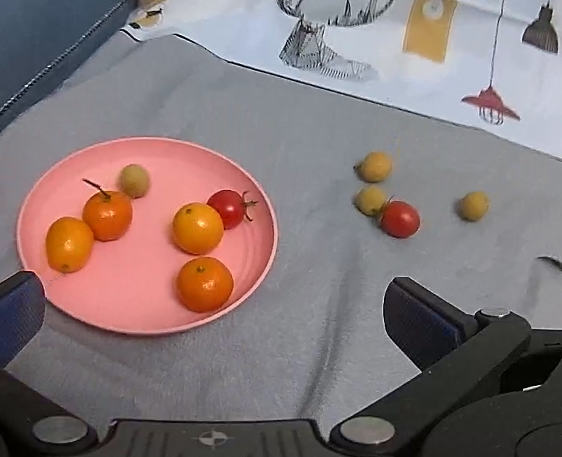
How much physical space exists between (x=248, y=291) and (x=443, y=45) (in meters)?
0.48

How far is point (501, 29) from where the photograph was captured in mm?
650

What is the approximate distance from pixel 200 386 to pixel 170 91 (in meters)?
0.33

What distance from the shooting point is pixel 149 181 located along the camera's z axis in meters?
0.44

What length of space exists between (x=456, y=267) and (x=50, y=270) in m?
0.33

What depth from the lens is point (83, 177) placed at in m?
0.42

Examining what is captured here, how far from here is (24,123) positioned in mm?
436

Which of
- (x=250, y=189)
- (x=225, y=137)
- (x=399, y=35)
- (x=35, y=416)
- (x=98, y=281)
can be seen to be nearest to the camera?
(x=35, y=416)

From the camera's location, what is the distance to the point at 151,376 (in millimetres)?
326

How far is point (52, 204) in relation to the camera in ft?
1.29

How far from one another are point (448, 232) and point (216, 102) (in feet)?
0.90

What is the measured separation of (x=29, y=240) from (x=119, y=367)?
0.404ft

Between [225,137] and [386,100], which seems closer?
[225,137]

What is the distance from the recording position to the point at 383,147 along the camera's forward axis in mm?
532

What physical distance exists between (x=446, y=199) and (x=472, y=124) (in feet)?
0.47

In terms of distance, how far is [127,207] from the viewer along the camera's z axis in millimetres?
387

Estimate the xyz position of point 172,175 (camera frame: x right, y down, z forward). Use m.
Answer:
(-0.094, -0.046, 0.445)

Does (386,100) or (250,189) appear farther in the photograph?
(386,100)

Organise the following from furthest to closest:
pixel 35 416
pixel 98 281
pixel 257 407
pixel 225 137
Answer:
pixel 225 137 → pixel 98 281 → pixel 257 407 → pixel 35 416

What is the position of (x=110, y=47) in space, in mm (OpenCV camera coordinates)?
(-204, -216, 578)

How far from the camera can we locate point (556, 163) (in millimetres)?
549

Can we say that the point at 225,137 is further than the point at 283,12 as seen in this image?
No

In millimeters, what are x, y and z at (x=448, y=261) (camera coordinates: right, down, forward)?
(145, 31, 435)
